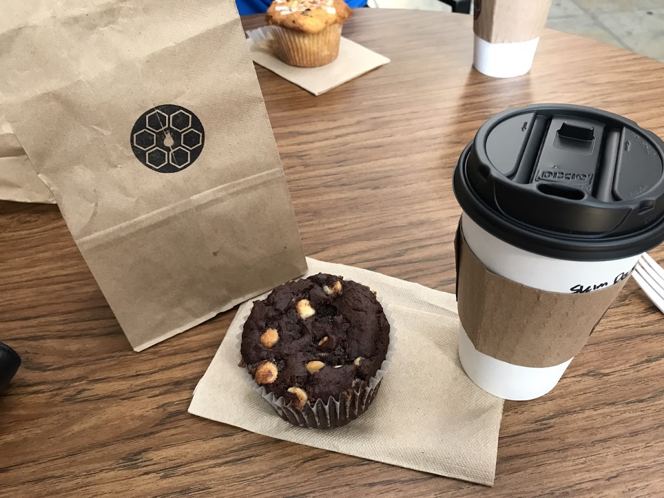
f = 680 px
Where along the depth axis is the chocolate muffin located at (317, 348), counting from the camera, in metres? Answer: Around 0.399 m
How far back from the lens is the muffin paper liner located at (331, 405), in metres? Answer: Around 0.379 m
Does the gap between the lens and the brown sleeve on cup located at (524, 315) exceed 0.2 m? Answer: Yes
